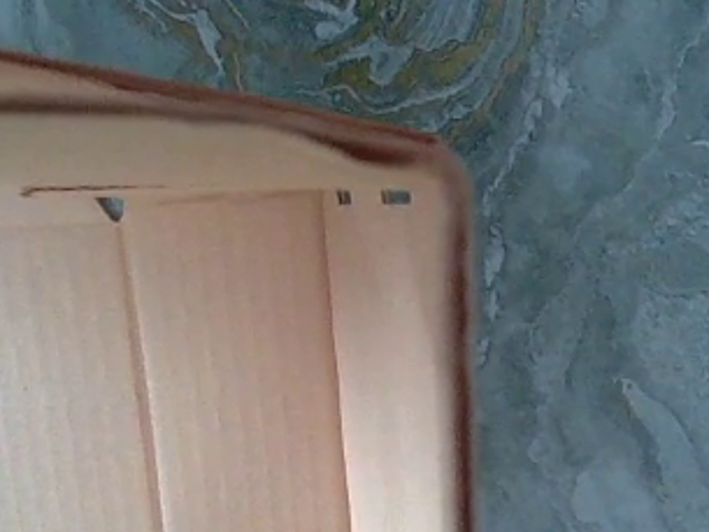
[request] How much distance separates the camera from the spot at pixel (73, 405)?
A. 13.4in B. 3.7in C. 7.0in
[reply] C. 7.0in
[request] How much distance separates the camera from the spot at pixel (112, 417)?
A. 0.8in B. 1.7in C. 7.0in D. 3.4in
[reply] C. 7.0in
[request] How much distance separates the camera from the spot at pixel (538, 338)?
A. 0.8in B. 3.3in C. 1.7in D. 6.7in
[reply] D. 6.7in
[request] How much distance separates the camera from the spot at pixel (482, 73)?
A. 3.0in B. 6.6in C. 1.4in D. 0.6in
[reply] B. 6.6in
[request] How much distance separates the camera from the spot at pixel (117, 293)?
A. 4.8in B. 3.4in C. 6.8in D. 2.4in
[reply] C. 6.8in
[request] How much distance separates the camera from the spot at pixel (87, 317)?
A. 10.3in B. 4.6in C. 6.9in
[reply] C. 6.9in
